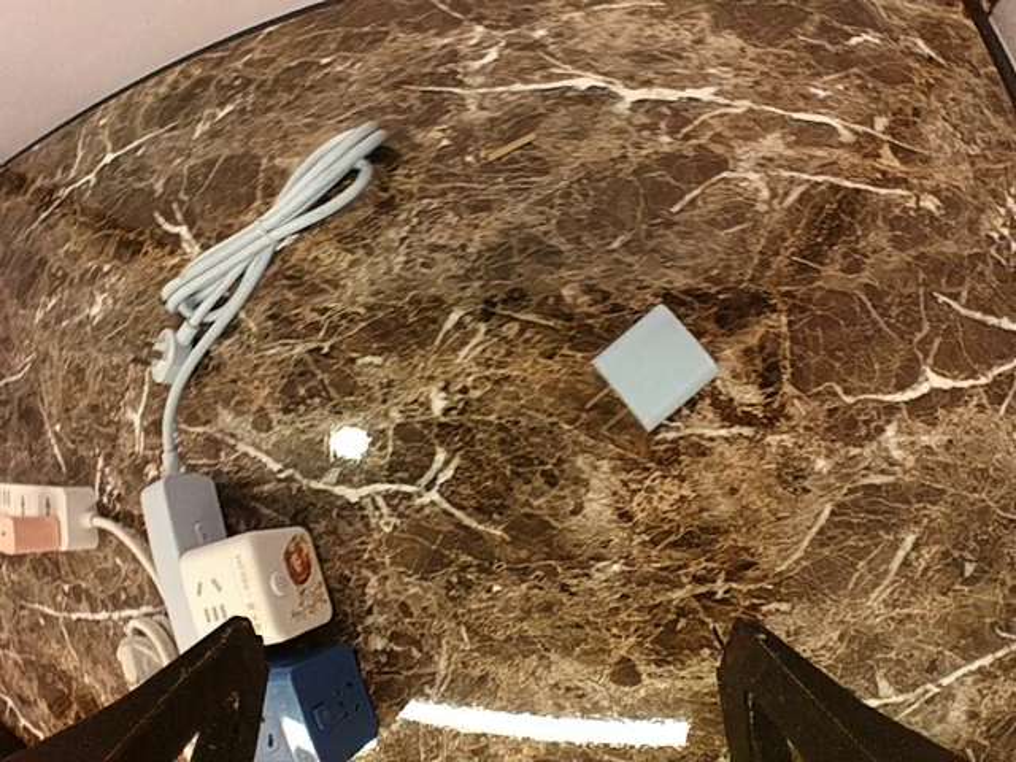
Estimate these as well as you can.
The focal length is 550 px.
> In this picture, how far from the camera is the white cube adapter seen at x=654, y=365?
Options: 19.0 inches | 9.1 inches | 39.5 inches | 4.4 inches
9.1 inches
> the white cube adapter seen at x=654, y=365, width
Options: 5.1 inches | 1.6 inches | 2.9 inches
1.6 inches
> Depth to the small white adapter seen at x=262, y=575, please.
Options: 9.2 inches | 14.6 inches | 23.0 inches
9.2 inches
